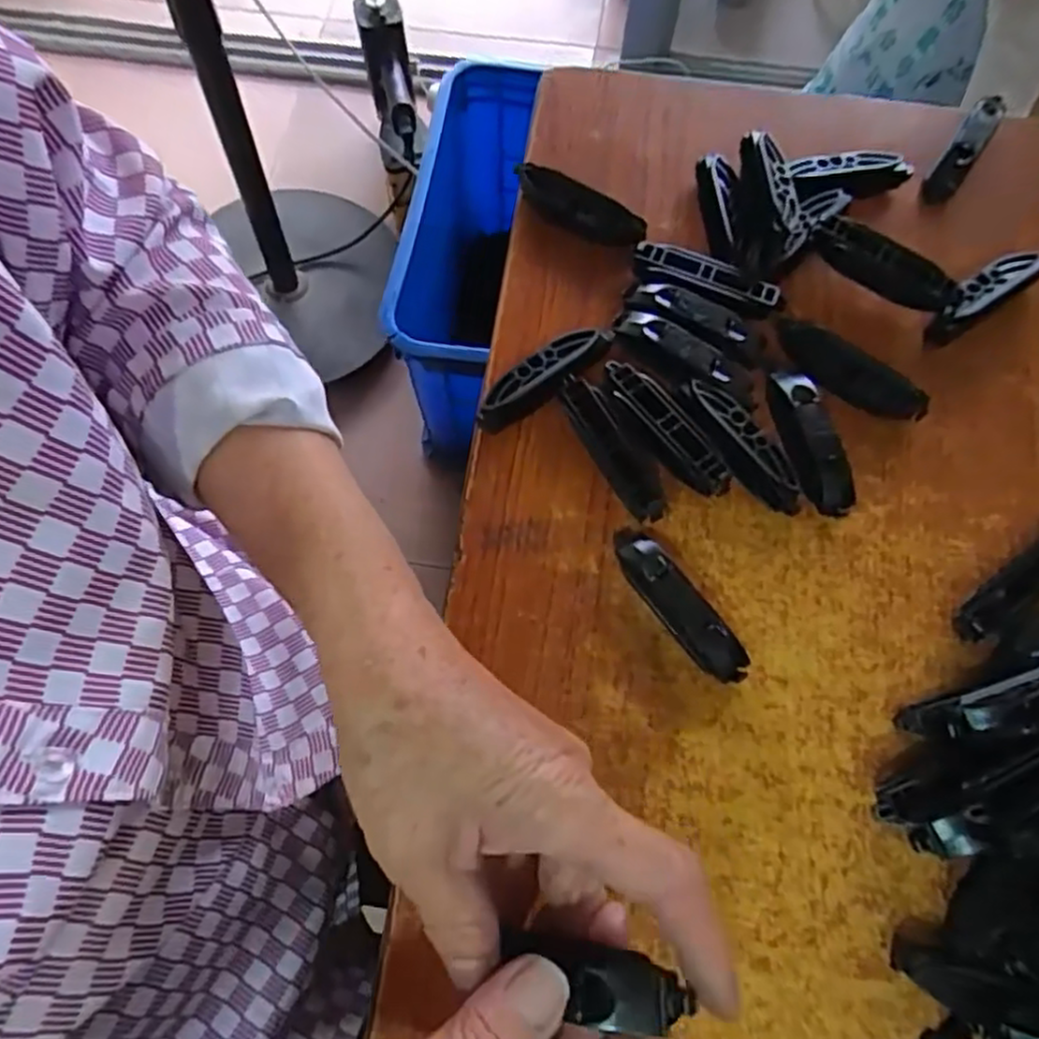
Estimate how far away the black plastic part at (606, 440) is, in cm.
33.9
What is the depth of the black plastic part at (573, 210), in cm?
39.0
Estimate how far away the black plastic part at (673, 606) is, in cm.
31.7
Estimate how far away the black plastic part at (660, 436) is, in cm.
34.3
